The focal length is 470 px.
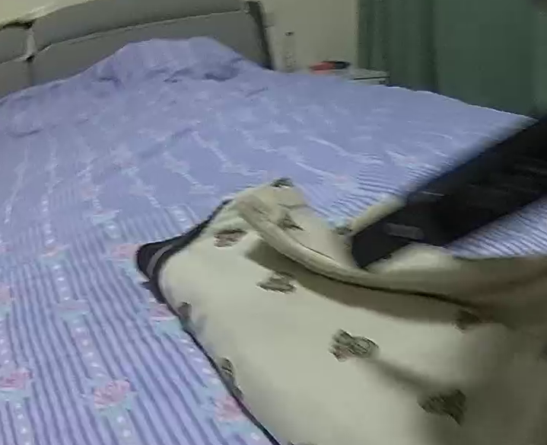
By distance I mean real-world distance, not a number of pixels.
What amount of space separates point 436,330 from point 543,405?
0.065 m

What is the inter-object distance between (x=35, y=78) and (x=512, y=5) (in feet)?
5.618

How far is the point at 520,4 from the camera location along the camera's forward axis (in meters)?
1.384

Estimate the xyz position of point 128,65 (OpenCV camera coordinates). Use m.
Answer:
(-0.446, -0.483, 1.321)

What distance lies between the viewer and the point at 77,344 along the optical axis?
258 mm

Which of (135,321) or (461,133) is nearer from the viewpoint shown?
(135,321)

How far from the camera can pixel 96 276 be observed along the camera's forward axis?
1.048 ft

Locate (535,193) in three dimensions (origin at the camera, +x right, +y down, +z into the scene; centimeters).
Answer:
(6.3, -1.0, 10.3)

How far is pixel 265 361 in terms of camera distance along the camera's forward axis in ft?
0.682

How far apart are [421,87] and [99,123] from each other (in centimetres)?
150.6

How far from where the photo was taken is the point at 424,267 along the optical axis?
220 millimetres

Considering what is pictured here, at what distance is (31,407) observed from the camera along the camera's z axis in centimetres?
21.6

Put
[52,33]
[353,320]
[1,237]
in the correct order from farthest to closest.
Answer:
[52,33], [1,237], [353,320]

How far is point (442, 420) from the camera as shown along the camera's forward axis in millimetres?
167

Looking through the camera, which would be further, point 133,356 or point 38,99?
point 38,99

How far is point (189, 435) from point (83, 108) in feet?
3.678

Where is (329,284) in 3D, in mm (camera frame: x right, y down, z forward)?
(30, 33, 245)

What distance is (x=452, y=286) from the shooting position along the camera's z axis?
0.701 feet

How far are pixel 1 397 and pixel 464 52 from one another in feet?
6.214

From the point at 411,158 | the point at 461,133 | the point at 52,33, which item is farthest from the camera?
the point at 52,33

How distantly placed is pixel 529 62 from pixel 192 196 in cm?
147.7

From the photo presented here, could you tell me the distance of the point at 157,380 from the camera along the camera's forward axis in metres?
0.227
